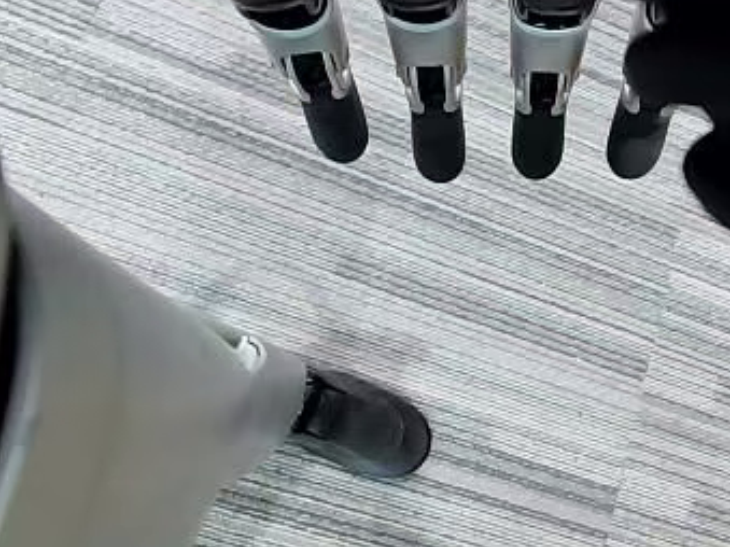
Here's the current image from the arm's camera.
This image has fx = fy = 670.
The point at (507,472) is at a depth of 21.0 in.
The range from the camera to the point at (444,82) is 7.0 in.
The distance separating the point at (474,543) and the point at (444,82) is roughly 17.2 in.
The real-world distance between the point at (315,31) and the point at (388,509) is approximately 17.3 in.
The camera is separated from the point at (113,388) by 5.3 in.
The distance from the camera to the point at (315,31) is 5.9 in.
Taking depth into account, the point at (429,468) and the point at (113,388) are 16.8 in apart.
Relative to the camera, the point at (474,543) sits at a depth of 20.5 in.
